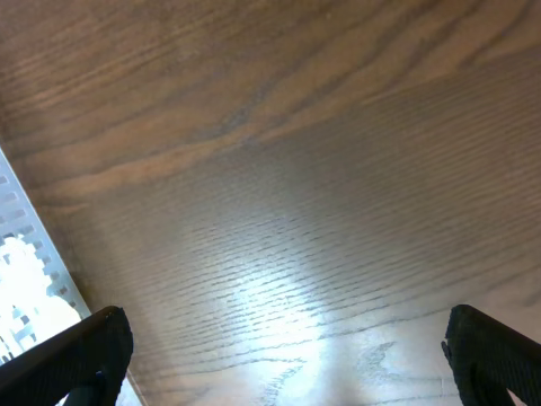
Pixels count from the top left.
Query: sideways offset the white basket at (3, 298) vs gripper
(in centimeters)
Result: Looks like 18.4 cm to the left.
Query: Tell me how much farther the gripper must advance to line up with the white basket. (in centimeters)
Result: Approximately 11.8 cm.
